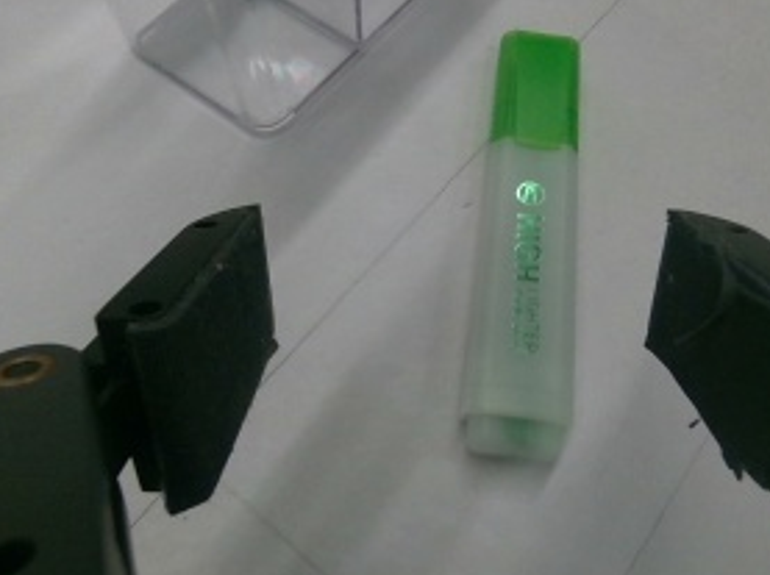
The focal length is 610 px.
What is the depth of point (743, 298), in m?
0.083
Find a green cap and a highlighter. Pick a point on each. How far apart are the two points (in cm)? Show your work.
Green cap: at (535, 106), depth ≈ 16.2 cm
Highlighter: at (518, 359), depth ≈ 13.6 cm
Difference across the image ≈ 6.6 cm
Depth difference = 16.2 − 13.6 = 2.6 cm
Distance = √(difference across the image² + depth difference²) = √(6.6² + 2.6²) = 7.1 cm
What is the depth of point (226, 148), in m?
0.172
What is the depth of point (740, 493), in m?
0.142
